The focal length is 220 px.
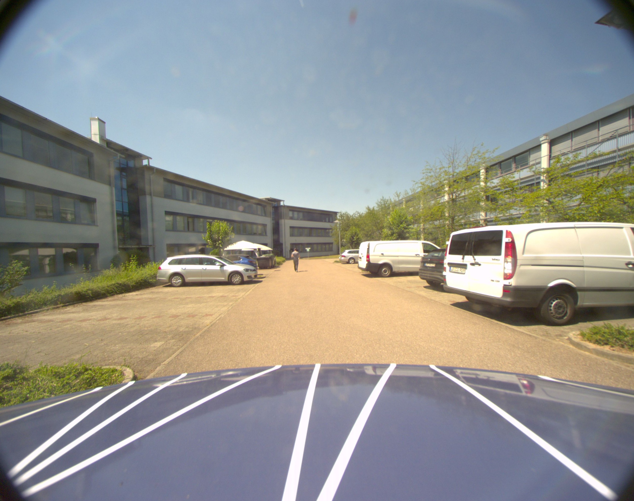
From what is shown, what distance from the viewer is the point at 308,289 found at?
9.45 metres

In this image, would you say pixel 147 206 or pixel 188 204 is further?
pixel 188 204

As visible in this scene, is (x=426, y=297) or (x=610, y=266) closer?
(x=610, y=266)

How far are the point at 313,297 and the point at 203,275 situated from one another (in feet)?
18.8

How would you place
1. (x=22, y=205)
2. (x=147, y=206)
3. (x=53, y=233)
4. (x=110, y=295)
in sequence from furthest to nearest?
(x=147, y=206)
(x=53, y=233)
(x=22, y=205)
(x=110, y=295)

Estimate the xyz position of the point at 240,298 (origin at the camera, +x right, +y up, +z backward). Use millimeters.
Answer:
(-2879, -1684, -8250)

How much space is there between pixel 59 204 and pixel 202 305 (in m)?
14.6

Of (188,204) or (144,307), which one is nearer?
(144,307)

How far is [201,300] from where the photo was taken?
805 centimetres

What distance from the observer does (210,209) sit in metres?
26.6

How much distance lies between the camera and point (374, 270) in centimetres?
1124

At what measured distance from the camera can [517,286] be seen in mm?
3842

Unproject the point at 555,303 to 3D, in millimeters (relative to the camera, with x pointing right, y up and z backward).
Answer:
(4149, -887, -3889)

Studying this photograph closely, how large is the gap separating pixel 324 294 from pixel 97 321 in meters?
6.42

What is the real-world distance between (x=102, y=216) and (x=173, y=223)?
636cm

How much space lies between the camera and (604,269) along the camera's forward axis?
3.99 metres

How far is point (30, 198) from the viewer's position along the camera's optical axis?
1231 centimetres

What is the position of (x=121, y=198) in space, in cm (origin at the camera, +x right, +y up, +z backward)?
(-1663, 459, -1883)

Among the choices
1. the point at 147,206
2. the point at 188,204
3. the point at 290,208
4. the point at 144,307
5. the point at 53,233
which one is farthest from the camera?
the point at 290,208

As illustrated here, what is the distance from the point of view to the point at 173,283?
10105mm

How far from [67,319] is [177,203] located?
779 inches

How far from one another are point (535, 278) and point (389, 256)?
24.3 feet

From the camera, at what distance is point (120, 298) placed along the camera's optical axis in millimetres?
8443
